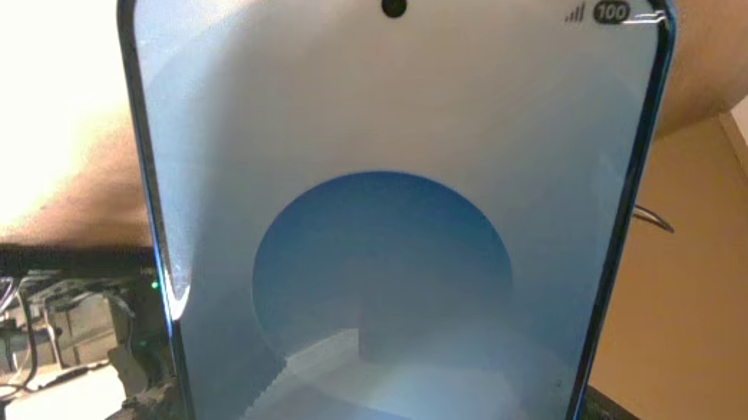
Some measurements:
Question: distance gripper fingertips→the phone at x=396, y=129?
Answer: 5.7 cm

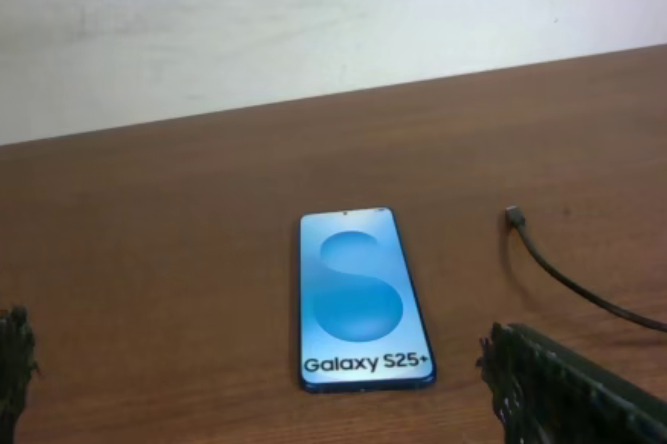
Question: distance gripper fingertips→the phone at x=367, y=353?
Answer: 21.2 cm

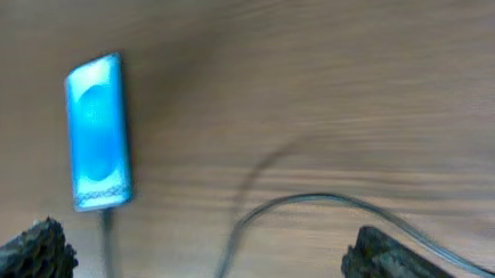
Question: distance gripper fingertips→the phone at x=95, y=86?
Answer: 34.1 cm

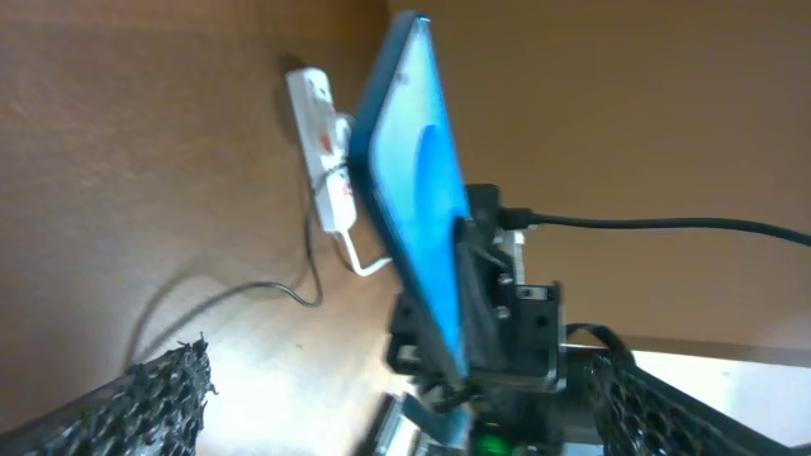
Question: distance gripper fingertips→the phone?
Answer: 5.9 cm

